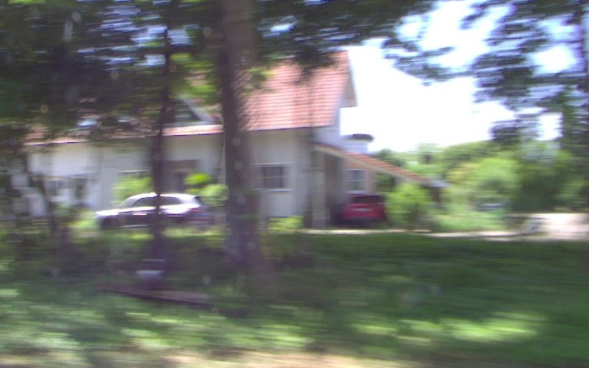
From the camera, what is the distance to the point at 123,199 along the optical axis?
1057 inches

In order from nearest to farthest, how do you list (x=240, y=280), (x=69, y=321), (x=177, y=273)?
(x=69, y=321)
(x=240, y=280)
(x=177, y=273)

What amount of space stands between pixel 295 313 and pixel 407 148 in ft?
227

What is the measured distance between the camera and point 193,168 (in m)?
30.2

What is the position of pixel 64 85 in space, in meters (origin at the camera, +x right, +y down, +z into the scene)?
(-3.85, -1.60, 10.21)

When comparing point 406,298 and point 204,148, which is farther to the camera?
point 204,148

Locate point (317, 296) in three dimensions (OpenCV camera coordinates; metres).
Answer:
(0.26, 1.31, 7.69)

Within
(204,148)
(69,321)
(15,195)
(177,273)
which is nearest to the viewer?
(69,321)

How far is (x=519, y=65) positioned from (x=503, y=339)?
856 centimetres

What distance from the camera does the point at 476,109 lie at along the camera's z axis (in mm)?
13459

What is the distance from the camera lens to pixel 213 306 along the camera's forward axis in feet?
22.7

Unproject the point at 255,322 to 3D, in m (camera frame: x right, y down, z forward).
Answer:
(-0.42, 1.38, 6.54)

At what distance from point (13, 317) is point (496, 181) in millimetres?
27599

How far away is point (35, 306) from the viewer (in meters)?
7.09

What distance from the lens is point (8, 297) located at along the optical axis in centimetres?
739

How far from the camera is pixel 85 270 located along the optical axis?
10513 mm

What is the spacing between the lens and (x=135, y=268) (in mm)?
10984

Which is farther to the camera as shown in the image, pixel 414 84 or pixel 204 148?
pixel 204 148

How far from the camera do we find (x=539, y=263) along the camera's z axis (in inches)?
446

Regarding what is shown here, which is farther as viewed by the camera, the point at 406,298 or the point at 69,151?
the point at 69,151

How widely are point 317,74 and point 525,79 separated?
5979 millimetres

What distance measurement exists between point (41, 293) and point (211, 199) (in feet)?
57.7

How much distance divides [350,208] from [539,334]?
21.3 meters
